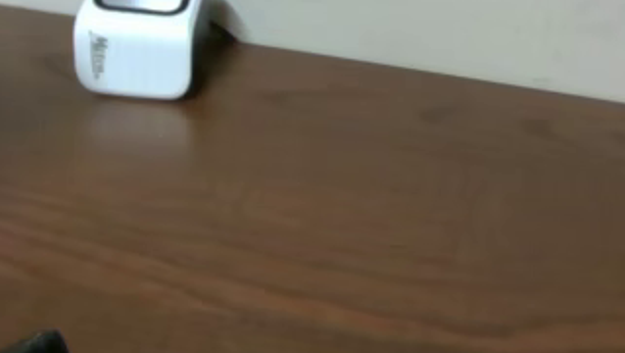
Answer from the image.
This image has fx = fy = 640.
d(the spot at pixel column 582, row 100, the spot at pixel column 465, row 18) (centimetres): 13.5
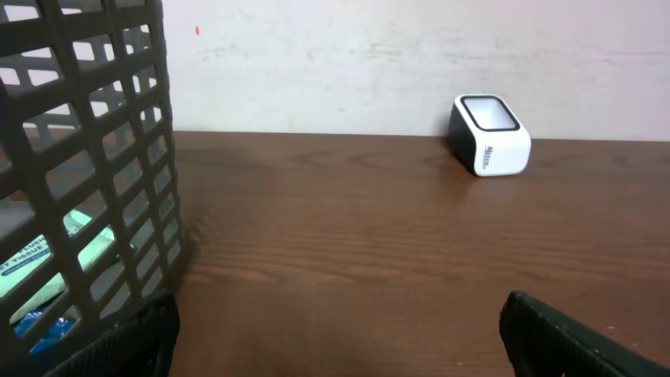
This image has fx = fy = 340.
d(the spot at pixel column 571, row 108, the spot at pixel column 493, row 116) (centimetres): 20.5
